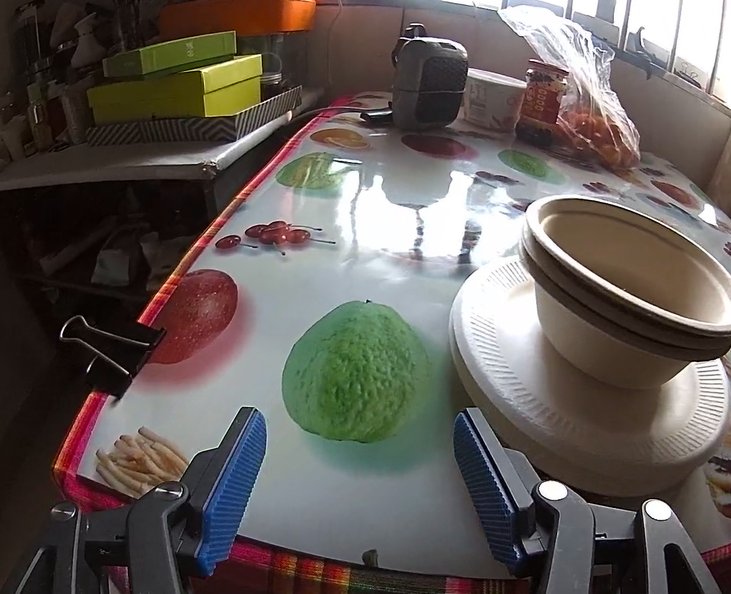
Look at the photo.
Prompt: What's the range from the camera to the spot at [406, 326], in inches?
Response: 8.4

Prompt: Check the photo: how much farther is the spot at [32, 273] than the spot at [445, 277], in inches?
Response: 15.3

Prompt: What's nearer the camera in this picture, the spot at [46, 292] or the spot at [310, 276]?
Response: spot at [310, 276]

